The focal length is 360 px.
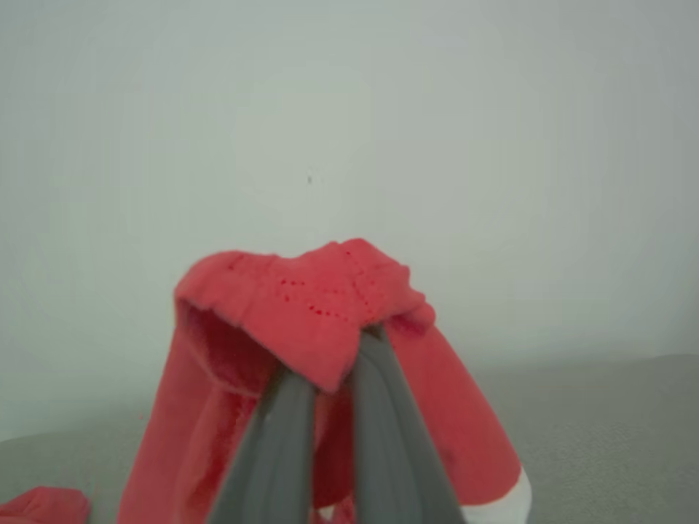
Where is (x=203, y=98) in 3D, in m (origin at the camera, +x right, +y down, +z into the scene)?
(-0.167, -0.188, 0.392)

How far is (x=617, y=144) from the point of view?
21.16 inches

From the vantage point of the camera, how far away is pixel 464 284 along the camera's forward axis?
1.914 ft

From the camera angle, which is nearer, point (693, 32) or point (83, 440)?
point (83, 440)

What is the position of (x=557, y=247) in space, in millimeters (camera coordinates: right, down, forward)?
(337, -23, 594)

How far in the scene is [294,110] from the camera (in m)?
0.419

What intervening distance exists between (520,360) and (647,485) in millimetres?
315

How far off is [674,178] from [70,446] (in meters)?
0.915

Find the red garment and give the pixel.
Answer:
(300, 305)

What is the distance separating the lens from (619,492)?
36.7 centimetres

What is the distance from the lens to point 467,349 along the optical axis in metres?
0.644

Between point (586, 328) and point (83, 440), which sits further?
point (586, 328)

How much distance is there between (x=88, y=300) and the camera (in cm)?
45.9

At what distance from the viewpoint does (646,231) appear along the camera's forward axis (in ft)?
2.042

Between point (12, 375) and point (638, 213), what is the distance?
101.1 cm

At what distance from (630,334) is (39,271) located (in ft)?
3.313

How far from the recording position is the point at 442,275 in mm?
566

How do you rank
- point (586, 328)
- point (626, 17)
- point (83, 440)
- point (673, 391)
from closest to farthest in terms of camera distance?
point (83, 440) < point (626, 17) < point (673, 391) < point (586, 328)
